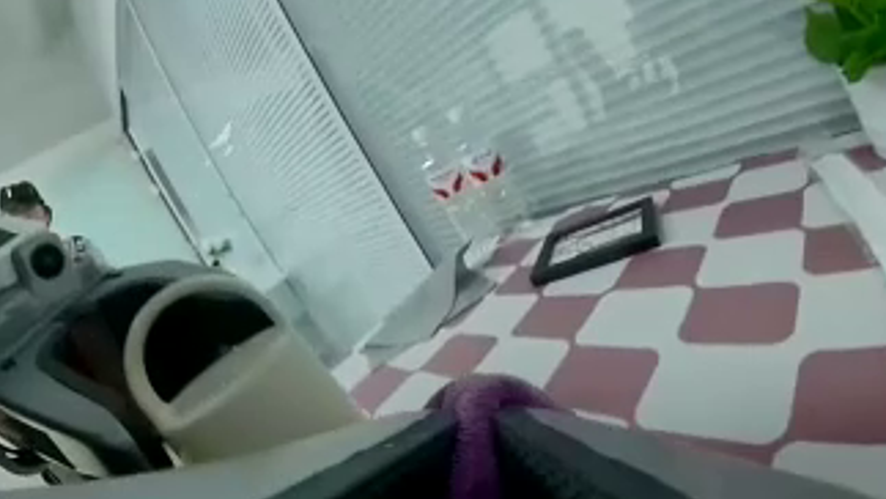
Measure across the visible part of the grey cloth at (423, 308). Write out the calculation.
Physical size ≈ 20.0 cm
Edge pixels: (363, 354), (472, 272)
Apparent size = sqrt((472 - 363)^2 + (354 - 272)^2) = 136 px
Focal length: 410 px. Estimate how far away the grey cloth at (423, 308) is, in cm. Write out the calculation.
Depth = focal length * physical size / apparent size = 410 * 20.0 / 136 = 60.3 cm
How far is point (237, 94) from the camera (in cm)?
120.9
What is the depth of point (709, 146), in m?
0.516
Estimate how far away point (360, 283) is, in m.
1.315
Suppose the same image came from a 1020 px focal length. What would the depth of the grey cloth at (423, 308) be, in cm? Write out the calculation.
Depth = focal length * physical size / apparent size = 1020 * 20.0 / 136 = 150.0 cm
